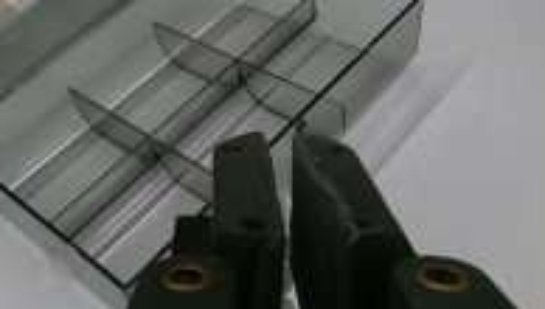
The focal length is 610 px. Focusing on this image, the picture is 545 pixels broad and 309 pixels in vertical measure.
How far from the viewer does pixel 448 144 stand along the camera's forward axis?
0.271 meters

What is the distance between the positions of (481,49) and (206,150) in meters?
0.145

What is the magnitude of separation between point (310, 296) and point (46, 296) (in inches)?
7.11

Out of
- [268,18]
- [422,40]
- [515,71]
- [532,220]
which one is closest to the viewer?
[532,220]

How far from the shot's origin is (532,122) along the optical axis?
10.80 inches

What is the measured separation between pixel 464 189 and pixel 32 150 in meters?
0.204

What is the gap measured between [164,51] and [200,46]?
3.5cm

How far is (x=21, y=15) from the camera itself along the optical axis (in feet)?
1.252

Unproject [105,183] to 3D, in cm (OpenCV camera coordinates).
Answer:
(-7.2, 1.3, 25.6)

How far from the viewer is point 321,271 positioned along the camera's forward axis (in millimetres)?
93

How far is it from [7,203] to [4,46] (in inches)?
5.49

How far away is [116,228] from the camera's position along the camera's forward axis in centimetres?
25.6

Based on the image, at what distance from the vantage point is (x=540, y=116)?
276 mm

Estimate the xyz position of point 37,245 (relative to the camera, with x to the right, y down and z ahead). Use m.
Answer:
(-0.104, 0.040, 0.262)

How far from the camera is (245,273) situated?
8.3 cm

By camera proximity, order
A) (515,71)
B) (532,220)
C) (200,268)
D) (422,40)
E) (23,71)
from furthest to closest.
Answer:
1. (422,40)
2. (515,71)
3. (23,71)
4. (532,220)
5. (200,268)

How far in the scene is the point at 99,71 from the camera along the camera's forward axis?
1.037 ft

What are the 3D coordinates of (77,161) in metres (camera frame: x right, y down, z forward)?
(-0.095, 0.004, 0.290)

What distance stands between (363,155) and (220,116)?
71mm

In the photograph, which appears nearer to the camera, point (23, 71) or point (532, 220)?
point (532, 220)

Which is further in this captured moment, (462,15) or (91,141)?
(462,15)

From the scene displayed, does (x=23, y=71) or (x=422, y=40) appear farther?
(x=422, y=40)

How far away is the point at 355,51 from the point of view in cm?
31.8
